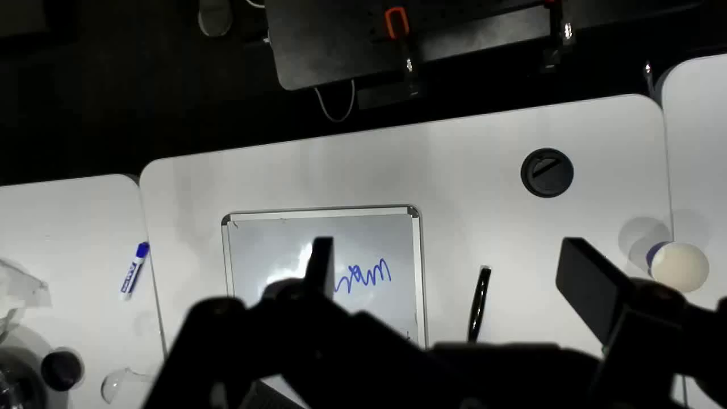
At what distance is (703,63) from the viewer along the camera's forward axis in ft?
2.076

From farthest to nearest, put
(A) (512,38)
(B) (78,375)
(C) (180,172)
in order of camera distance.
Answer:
(B) (78,375) > (C) (180,172) > (A) (512,38)

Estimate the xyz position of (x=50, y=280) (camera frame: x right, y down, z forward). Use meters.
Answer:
(-0.625, 0.147, 0.823)

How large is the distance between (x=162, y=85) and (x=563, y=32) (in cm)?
143.3

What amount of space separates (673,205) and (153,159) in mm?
1577

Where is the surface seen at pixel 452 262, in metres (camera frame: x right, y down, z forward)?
(0.145, 0.095, 0.711)

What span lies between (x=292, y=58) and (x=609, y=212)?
550 mm

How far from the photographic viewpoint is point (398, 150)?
0.706 m

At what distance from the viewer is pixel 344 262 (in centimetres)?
73.0

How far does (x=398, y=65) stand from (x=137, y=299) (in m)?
0.654

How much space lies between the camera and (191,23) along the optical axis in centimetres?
148.9

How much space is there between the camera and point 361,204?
723 millimetres

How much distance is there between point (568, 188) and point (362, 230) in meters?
0.344

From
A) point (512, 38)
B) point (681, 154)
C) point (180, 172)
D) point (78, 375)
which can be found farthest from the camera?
point (78, 375)

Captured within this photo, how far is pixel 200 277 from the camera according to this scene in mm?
776

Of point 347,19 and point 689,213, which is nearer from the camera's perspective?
point 347,19

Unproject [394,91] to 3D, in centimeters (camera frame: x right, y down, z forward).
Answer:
(8.5, -35.8, 130.0)

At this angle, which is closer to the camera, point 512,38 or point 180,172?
point 512,38

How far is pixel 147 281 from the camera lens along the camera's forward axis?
79.4cm

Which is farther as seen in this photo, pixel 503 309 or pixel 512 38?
pixel 503 309

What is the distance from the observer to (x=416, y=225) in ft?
2.318

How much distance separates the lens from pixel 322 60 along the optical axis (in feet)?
1.916

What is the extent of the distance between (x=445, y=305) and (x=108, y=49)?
1.572 metres
